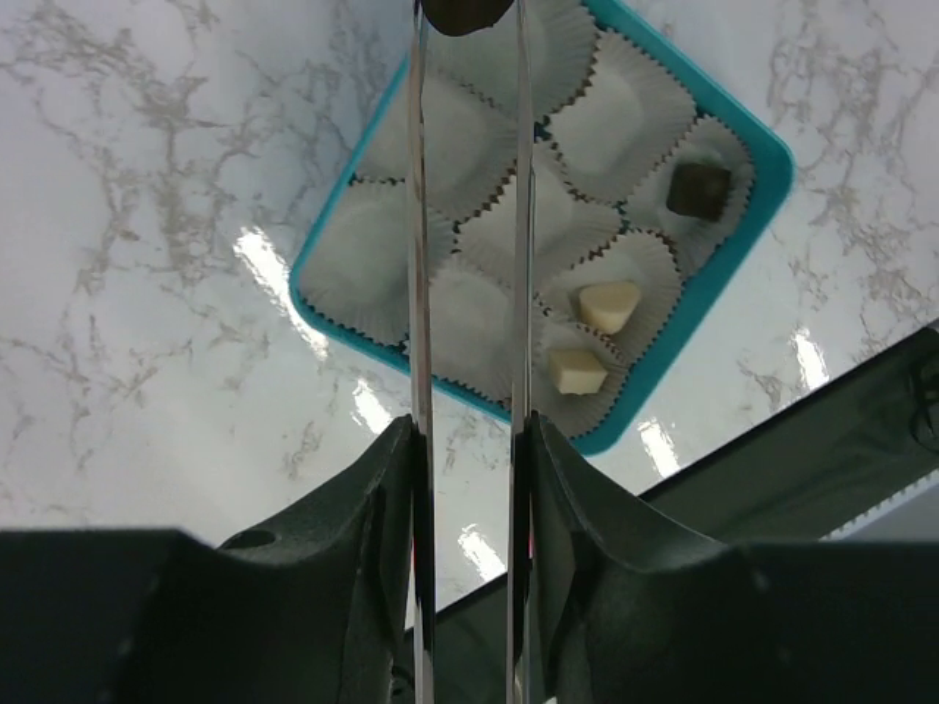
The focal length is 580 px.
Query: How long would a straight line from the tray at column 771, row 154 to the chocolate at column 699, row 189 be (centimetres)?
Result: 3.8 centimetres
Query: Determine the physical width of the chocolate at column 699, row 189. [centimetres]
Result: 3.0 centimetres
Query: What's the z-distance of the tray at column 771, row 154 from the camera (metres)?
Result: 0.277 metres
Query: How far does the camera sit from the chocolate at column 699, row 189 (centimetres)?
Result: 30.4 centimetres
